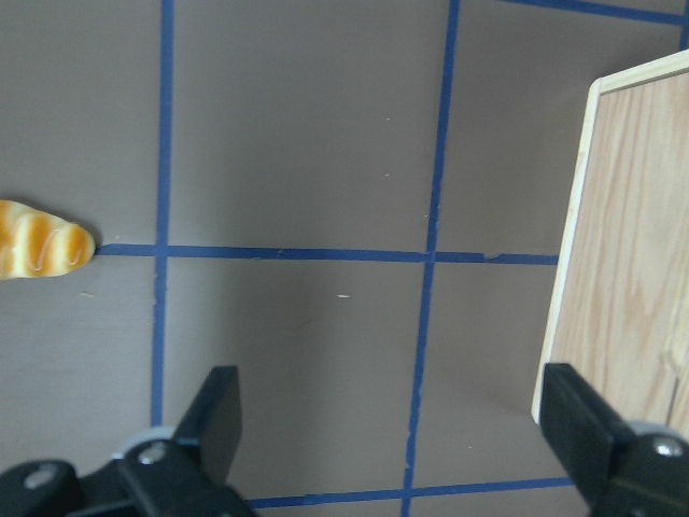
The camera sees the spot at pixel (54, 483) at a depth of 3.6 inches.
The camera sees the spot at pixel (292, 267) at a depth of 17.8 inches.
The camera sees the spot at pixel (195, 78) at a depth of 16.3 inches.
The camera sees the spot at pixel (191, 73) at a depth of 16.3 inches.
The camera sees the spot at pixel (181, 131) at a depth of 16.5 inches.
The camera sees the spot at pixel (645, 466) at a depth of 3.7 inches.
